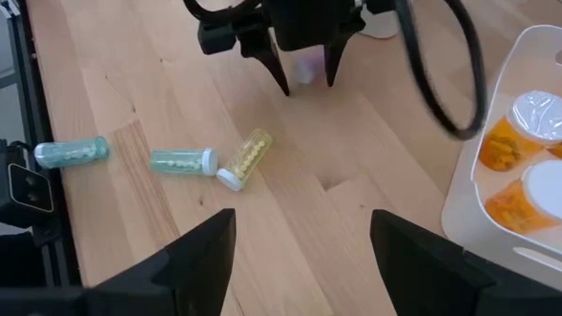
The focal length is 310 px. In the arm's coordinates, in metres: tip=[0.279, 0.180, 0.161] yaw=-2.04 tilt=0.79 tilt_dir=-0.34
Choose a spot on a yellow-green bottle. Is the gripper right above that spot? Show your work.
Yellow-green bottle: pixel (233, 174)
Spot straight below the gripper: (318, 274)
Offset right in the picture ≈ -0.074 m
Offset up in the picture ≈ 0.087 m
Picture right, in the arm's axes = (cos(yaw), sin(yaw)) = (cos(-2.04), sin(-2.04)) = (-0.452, -0.892)
Picture up, in the arm's axes = (-sin(yaw), cos(yaw)) = (0.892, -0.452)
Move = offset right × picture right + offset up × picture up = -0.074 × (-0.452, -0.892) + 0.087 × (0.892, -0.452) = (0.111, 0.027) m
Goal = tip + move = (0.279, 0.180) + (0.111, 0.027) = (0.390, 0.207) m
Distance to move = √(0.111² + 0.027²) = 0.114 m
Lined up (within 0.02 m)? 0.114 ≥ 0.02, so no
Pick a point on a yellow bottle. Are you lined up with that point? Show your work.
Yellow bottle: pixel (538, 123)
Spot straight below the gripper: (318, 274)
Offset right in the picture ≈ 0.177 m
Offset up in the picture ≈ 0.103 m
Picture right, in the arm's axes = (cos(yaw), sin(yaw)) = (cos(-2.04), sin(-2.04)) = (-0.452, -0.892)
Picture up, in the arm's axes = (-sin(yaw), cos(yaw)) = (0.892, -0.452)
Move = offset right × picture right + offset up × picture up = 0.177 × (-0.452, -0.892) + 0.103 × (0.892, -0.452) = (0.012, -0.204) m
Goal = tip + move = (0.279, 0.180) + (0.012, -0.204) = (0.291, -0.024) m
Distance to move = √(0.012² + (-0.204)²) = 0.204 m
Lined up (within 0.02 m)? 0.204 ≥ 0.02, so no
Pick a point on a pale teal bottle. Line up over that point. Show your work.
Pale teal bottle: pixel (58, 154)
Spot straight below the gripper: (318, 274)
Offset right in the picture ≈ -0.256 m
Offset up in the picture ≈ 0.114 m
Picture right, in the arm's axes = (cos(yaw), sin(yaw)) = (cos(-2.04), sin(-2.04)) = (-0.452, -0.892)
Picture up, in the arm's axes = (-sin(yaw), cos(yaw)) = (0.892, -0.452)
Move = offset right × picture right + offset up × picture up = -0.256 × (-0.452, -0.892) + 0.114 × (0.892, -0.452) = (0.217, 0.177) m
Goal = tip + move = (0.279, 0.180) + (0.217, 0.177) = (0.496, 0.357) m
Distance to move = √(0.217² + 0.177²) = 0.280 m
Lined up to begin with (within 0.02 m)? 0.280 ≥ 0.02, so no
